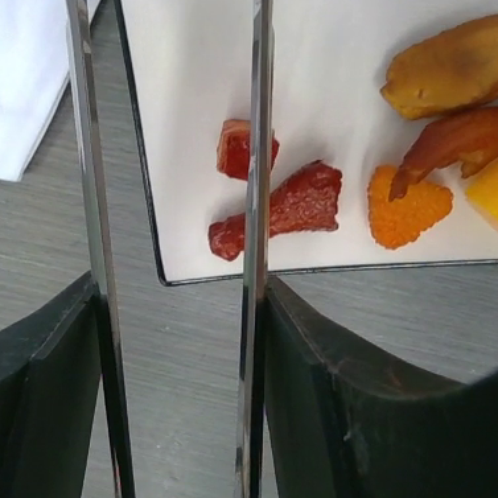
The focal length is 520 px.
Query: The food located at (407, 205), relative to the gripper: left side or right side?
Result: Right.
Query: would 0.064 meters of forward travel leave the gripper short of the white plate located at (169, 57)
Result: Yes.
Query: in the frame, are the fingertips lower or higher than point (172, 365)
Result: Higher.
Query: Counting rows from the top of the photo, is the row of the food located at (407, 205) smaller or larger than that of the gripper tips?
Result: Smaller.
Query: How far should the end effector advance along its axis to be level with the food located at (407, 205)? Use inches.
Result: 2.3 inches.
